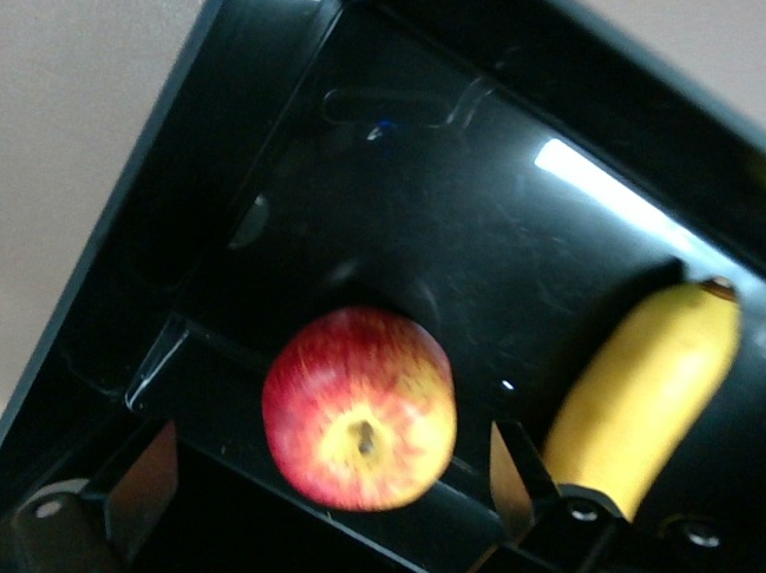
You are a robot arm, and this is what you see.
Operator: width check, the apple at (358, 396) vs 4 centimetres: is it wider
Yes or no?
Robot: Yes.
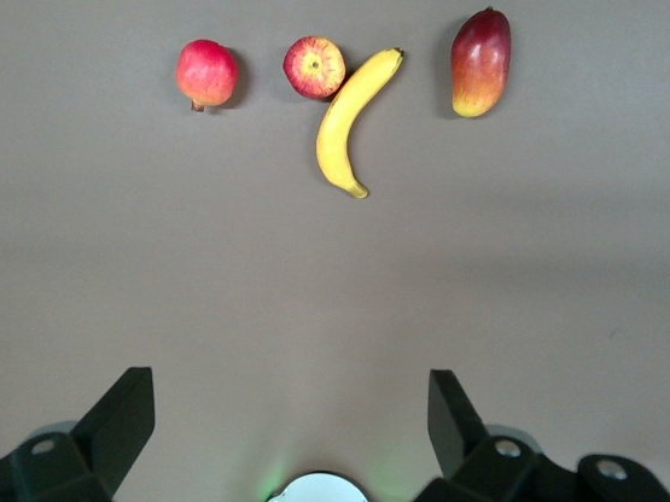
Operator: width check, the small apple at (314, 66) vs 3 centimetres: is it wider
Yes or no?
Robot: Yes.
